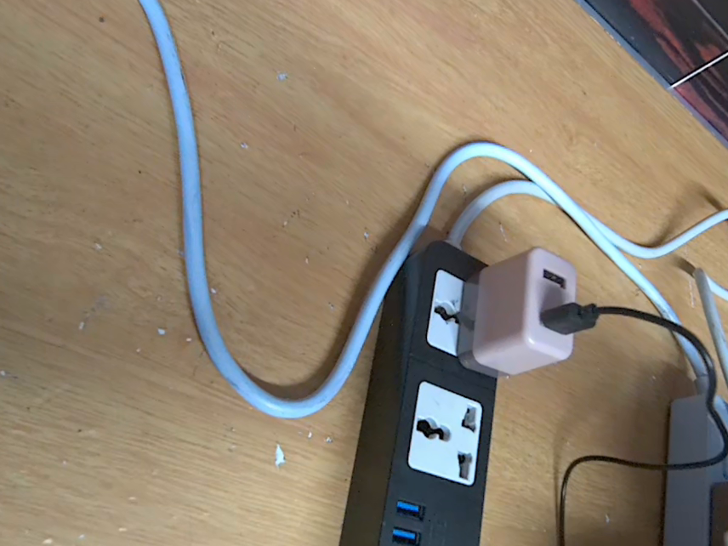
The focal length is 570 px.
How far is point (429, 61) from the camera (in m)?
0.325
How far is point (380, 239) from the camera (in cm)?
28.0
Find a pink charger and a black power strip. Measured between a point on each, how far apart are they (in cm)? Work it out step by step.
Pink charger: pixel (528, 283), depth ≈ 21.9 cm
Black power strip: pixel (409, 542), depth ≈ 22.4 cm
Difference in the image plane ≈ 10.4 cm
Depth difference = 22.4 - 21.9 = 0.5 cm
Total distance = √(difference in the image plane² + depth difference²) = √(10.4² + 0.5²) = 10.4 cm
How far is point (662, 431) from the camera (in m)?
0.370
